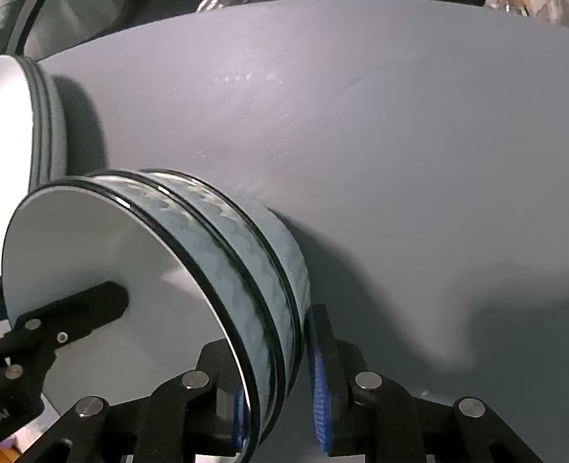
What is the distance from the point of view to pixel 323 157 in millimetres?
154

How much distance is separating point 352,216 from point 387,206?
0.017m

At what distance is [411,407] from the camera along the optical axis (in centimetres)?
6.5

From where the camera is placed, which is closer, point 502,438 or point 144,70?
point 502,438

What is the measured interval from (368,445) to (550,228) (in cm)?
12.9

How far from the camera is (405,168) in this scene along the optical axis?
0.469ft

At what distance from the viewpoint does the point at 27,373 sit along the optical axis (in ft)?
0.255

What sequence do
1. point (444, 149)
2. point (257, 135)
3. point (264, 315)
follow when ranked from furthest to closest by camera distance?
point (257, 135)
point (444, 149)
point (264, 315)

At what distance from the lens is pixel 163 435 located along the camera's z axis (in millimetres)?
56

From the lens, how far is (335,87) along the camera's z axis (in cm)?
14.8

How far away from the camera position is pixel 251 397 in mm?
75

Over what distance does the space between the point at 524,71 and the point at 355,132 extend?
0.090m

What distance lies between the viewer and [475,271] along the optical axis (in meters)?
0.138

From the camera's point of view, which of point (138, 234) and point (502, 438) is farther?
point (138, 234)

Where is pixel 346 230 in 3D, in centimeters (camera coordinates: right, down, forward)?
(2.8, 0.0, 15.5)

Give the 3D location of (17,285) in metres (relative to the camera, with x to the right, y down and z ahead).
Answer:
(-0.098, 0.020, 0.097)

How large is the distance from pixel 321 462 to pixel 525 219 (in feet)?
0.571

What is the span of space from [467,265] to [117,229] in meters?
0.152

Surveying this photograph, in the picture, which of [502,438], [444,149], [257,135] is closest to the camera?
[502,438]

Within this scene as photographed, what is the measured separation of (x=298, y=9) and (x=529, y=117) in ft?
0.403

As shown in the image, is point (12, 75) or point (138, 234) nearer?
point (138, 234)

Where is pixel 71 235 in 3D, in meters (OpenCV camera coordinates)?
(-0.079, 0.001, 0.110)

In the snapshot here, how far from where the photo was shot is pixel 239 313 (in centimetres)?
8.0
